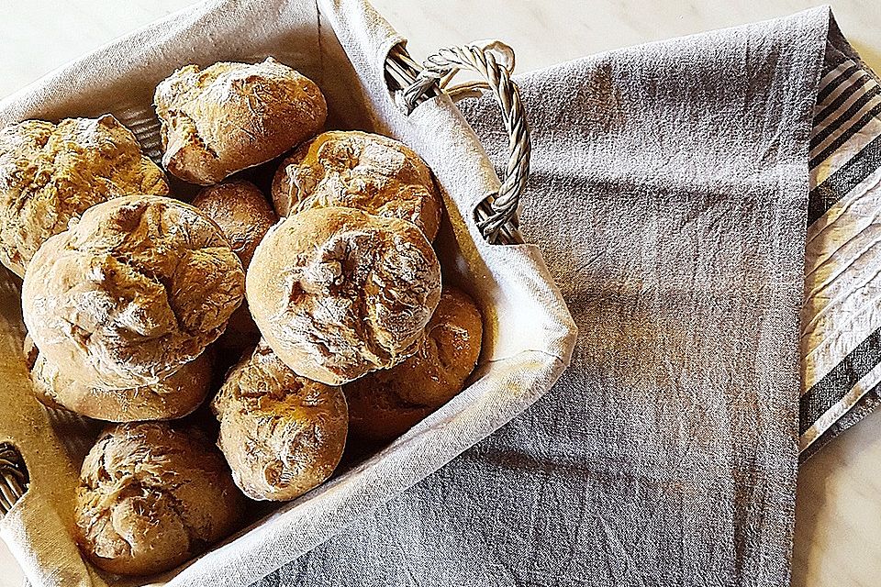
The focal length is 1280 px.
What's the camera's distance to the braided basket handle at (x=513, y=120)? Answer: 22.6 in
